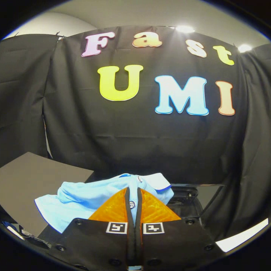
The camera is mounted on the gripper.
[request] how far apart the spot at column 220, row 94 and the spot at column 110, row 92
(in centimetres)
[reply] I'd say 79.5 centimetres.
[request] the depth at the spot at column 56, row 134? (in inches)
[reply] Its depth is about 34.0 inches.
